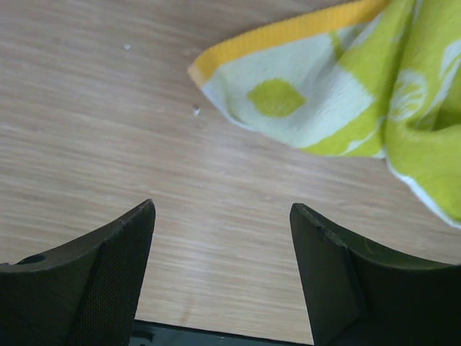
**What is the lateral distance, with direction, from the gripper tips to the yellow towel at (338, 94)?
Options: right by 7.8 centimetres | left by 7.8 centimetres**
right by 7.8 centimetres

**What is the forward (approach-axis) distance from the jaw tips to the yellow towel at (338, 94)?
Options: 5.9 centimetres | 8.5 centimetres**
8.5 centimetres

